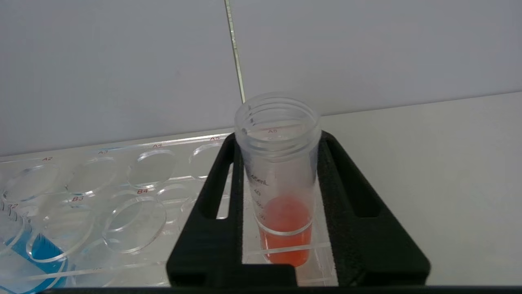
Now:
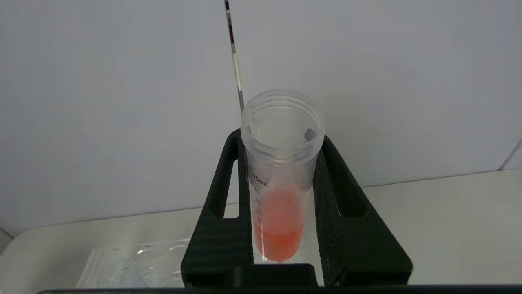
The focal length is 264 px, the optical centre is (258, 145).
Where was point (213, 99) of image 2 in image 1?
out of view
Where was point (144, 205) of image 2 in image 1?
[79, 134]
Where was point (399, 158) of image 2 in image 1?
[455, 46]
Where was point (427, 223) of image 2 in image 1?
[499, 143]
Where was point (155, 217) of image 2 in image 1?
[99, 151]
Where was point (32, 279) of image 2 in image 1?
out of view
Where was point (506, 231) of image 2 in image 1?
out of view
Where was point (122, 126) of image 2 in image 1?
out of view
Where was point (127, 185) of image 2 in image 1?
[45, 96]
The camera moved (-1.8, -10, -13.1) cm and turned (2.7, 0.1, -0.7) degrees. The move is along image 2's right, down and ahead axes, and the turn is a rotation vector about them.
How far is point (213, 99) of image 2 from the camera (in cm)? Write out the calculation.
Match in image 1: out of view, so can't triangulate
Depth by eye: about 30.5 cm
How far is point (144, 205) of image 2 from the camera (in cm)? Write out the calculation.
Match in image 1: (79, 134)
Lens distortion: small
With the camera's turn undone = (79, 134) rotated by (-2.7, -0.1, 0.7) degrees = (79, 144)
Parallax in x = 79 - 144 = -65 px
Pixels from centre = 79 - 258 = -179 px
Depth = (focal length * move right - pixels from centre * move ahead) / parallax = (264 * (-1.8) - (-179) * (-13.1)) / (-65) = (-475.2 - 2344.9) / (-65) = -2820.1 / (-65) = 43.4 cm
